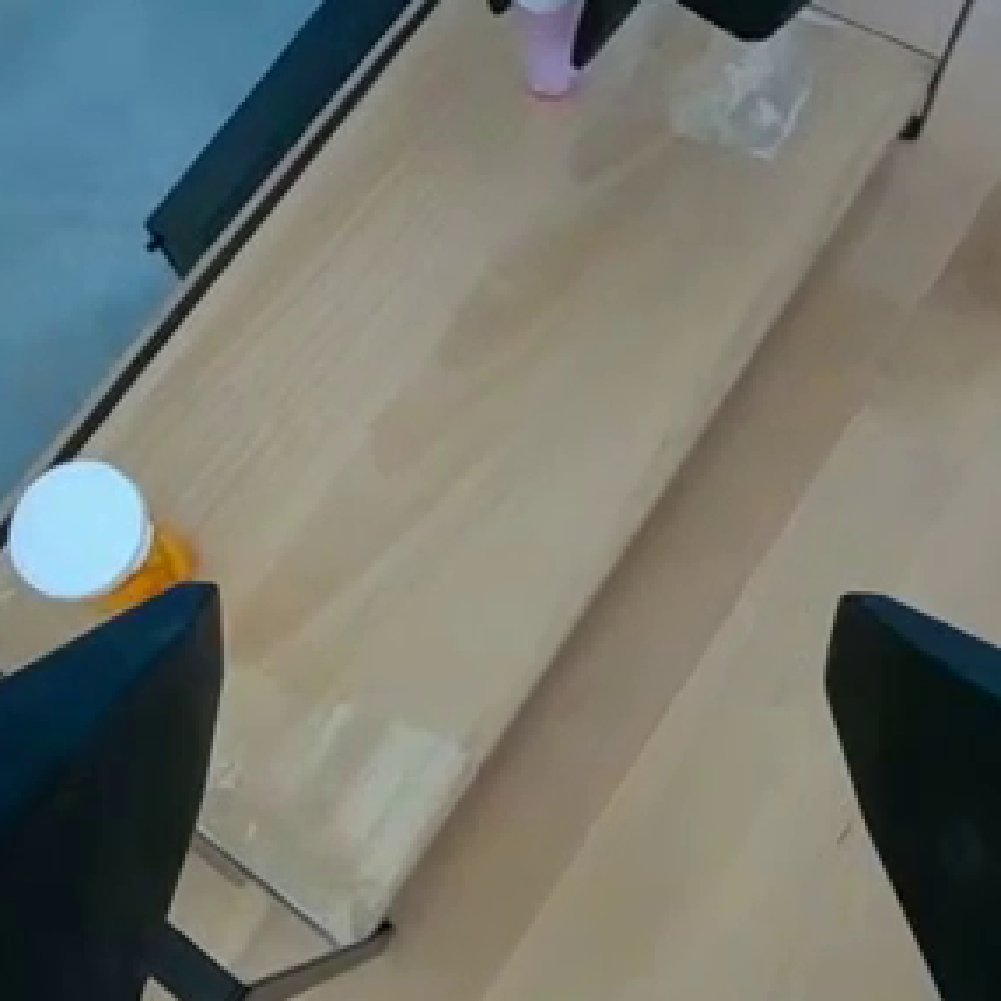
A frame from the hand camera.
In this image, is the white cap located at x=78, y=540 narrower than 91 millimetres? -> yes
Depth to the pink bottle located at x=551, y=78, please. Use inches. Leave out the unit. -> 18.0
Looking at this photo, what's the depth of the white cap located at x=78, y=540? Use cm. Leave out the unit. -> 36.5
